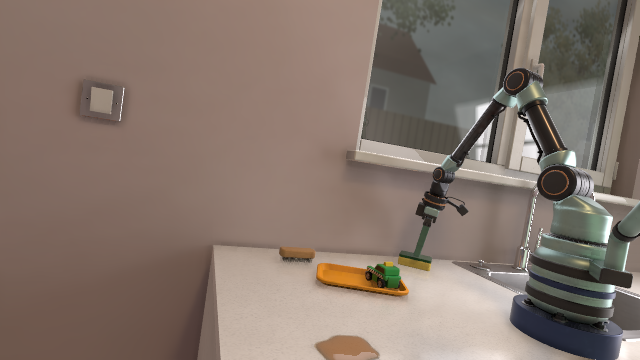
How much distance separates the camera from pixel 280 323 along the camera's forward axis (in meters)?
0.54

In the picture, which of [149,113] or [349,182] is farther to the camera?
[349,182]

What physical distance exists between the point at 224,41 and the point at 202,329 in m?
0.76

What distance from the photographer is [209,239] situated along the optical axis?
3.018 ft

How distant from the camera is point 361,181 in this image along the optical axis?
3.446 ft

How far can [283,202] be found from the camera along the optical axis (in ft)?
3.21

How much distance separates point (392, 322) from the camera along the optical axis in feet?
1.98

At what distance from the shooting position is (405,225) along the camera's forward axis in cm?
111.6

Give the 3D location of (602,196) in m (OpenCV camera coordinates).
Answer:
(1.111, 0.065, 1.322)

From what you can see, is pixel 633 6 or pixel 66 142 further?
pixel 633 6

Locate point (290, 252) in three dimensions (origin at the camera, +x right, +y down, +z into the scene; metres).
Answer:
(-0.075, 0.186, 0.860)

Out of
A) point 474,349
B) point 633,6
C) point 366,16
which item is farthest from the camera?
point 633,6

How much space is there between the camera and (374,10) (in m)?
1.01

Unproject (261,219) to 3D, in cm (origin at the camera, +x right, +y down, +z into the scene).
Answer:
(-16.7, 11.3, 96.1)

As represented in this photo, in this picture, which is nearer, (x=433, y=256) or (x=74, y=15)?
(x=74, y=15)

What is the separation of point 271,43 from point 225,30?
0.12 meters

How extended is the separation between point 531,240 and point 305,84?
3.464ft

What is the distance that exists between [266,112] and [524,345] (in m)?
0.78

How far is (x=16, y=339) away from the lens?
2.621 ft

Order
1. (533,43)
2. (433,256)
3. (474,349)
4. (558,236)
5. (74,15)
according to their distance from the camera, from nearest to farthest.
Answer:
(474,349) → (558,236) → (74,15) → (433,256) → (533,43)

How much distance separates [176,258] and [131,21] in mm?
605

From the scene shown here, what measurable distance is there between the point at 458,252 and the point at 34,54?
133.5cm

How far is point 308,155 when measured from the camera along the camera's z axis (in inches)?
38.92
